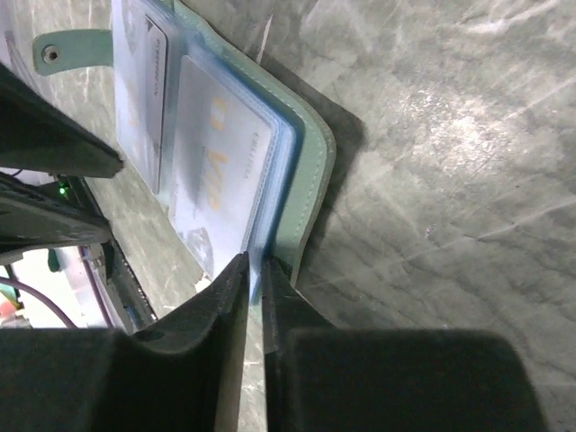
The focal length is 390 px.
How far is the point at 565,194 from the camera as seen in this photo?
7.2cm

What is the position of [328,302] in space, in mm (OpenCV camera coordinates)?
(14, 30, 136)

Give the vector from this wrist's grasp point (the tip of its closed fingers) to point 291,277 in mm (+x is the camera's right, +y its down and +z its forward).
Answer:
(14, 3, -12)

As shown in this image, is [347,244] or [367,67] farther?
[347,244]

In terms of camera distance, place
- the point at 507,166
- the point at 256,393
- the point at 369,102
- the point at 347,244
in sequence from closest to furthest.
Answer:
the point at 507,166, the point at 369,102, the point at 347,244, the point at 256,393

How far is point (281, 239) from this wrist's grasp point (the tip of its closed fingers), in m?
0.020

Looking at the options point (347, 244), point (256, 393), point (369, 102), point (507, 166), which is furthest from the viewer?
point (256, 393)

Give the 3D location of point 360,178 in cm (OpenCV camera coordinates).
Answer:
(2.0, -1.0, 10.9)

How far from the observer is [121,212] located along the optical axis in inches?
12.84

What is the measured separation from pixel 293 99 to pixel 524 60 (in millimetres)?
60

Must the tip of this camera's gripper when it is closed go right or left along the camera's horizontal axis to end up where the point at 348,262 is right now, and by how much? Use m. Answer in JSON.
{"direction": "right", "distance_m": 0.031}

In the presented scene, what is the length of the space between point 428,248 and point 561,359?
0.112 ft

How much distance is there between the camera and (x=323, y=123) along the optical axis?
0.111 metres

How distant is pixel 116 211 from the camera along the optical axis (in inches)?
13.23

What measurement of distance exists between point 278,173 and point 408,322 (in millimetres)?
57

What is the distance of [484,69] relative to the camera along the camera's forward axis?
76 millimetres

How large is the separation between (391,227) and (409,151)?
0.070 ft

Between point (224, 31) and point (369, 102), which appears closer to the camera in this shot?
point (369, 102)

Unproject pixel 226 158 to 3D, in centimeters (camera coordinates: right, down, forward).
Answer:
(-2.2, -2.1, 14.0)

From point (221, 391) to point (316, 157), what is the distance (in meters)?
0.066

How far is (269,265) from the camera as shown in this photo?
0.128m

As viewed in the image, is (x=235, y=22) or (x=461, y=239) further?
(x=235, y=22)

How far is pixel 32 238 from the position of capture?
0.474 ft

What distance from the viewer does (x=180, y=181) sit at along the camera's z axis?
17.2 cm

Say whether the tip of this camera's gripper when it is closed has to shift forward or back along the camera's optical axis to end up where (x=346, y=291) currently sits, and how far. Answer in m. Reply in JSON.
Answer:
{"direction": "back", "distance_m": 0.022}

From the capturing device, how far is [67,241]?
0.151 metres
